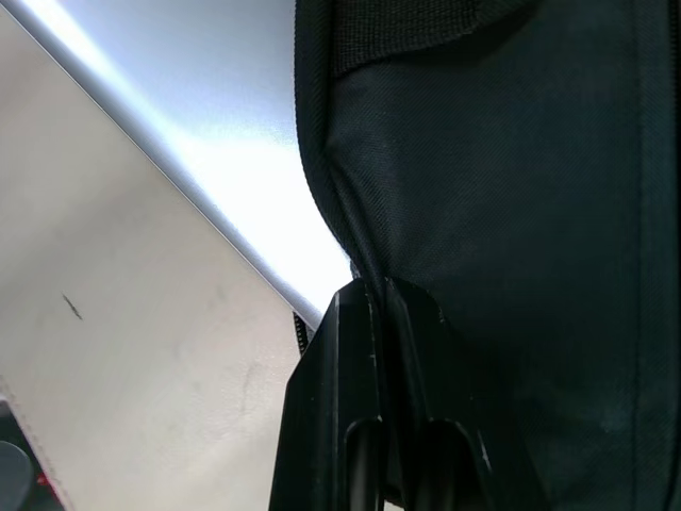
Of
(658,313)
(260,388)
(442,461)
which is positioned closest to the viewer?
(442,461)

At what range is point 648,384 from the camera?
8.8 cm

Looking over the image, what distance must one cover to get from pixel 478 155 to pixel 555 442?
66mm

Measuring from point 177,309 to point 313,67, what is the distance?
8.5cm

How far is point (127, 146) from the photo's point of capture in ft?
0.480

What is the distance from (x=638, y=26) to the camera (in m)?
0.093

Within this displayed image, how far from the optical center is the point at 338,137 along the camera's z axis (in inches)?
3.95

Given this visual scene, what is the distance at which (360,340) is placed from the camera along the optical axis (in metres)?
0.070

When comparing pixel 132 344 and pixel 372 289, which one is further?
pixel 132 344

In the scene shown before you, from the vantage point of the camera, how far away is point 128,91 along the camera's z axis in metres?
0.135

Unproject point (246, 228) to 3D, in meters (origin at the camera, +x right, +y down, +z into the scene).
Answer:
(-0.028, -0.007, 0.126)

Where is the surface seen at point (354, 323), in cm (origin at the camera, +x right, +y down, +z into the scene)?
(0.3, 1.3, 7.4)

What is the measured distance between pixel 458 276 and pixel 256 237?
2.38 inches

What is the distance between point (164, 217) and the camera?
0.138 metres

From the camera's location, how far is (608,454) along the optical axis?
8.9cm

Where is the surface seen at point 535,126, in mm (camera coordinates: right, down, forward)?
(44, -28, 94)

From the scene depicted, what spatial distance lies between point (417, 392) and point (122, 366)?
0.107 metres

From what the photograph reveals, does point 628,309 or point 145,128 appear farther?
point 145,128

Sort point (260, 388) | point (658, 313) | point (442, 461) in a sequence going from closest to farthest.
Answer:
1. point (442, 461)
2. point (658, 313)
3. point (260, 388)

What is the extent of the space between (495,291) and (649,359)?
1.36 inches

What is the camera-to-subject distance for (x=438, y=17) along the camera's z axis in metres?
0.092

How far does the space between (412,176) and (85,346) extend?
11.6cm

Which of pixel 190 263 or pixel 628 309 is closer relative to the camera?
pixel 628 309
